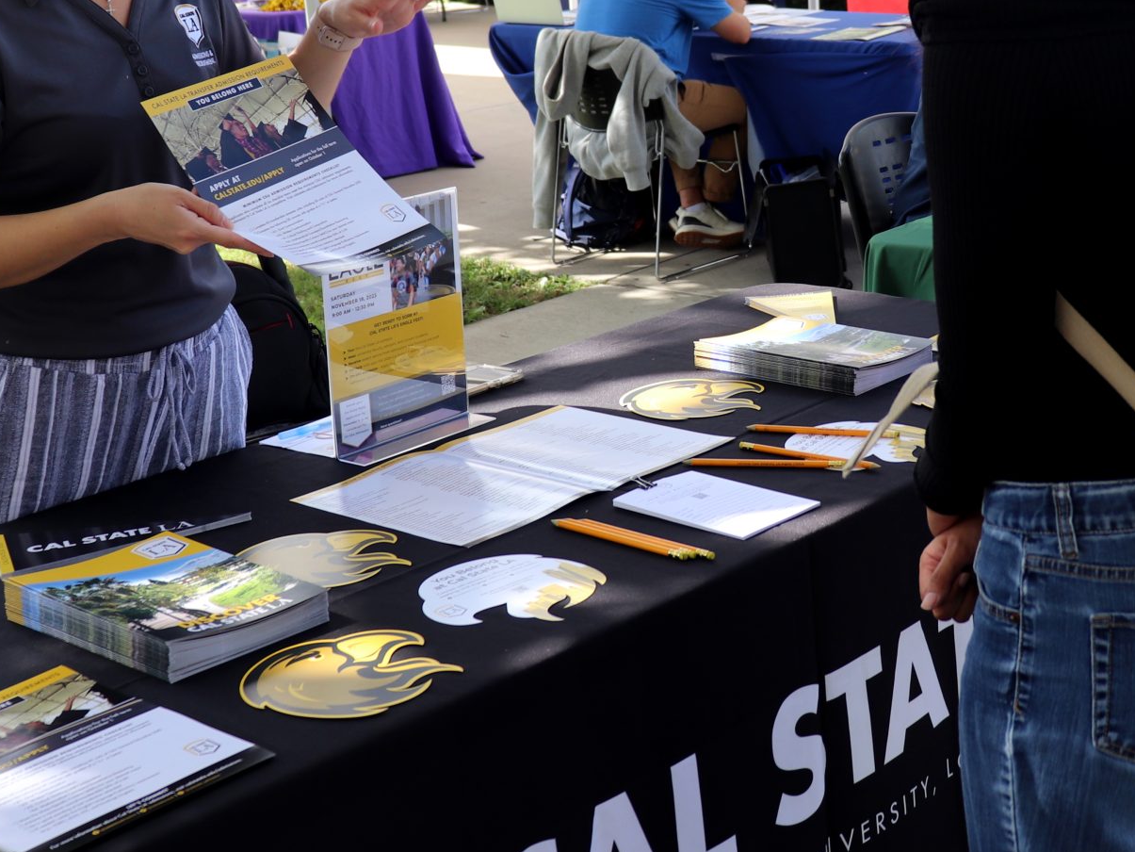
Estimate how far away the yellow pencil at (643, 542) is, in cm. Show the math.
Edges: (555, 519), (711, 559)
Physical span across the view ≈ 18.0 cm
Apparent span = sqrt((711 - 555)^2 + (559 - 519)^2) = 161 px
Focal length ≈ 1700 px
Depth = focal length * physical span / apparent span = 1700 * 18.0 / 161 = 190.1 cm
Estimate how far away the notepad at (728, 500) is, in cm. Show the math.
Edges: (614, 498), (819, 505)
Physical span across the view ≈ 24.1 cm
Apparent span = sqrt((819 - 614)^2 + (505 - 498)^2) = 205 px
Depth = focal length * physical span / apparent span = 1700 * 24.1 / 205 = 199.9 cm
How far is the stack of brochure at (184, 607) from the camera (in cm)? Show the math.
Edges: (3, 578), (327, 615)
Physical span across the view ≈ 32.1 cm
Apparent span = sqrt((327 - 3)^2 + (615 - 578)^2) = 326 px
Depth = focal length * physical span / apparent span = 1700 * 32.1 / 326 = 167.4 cm
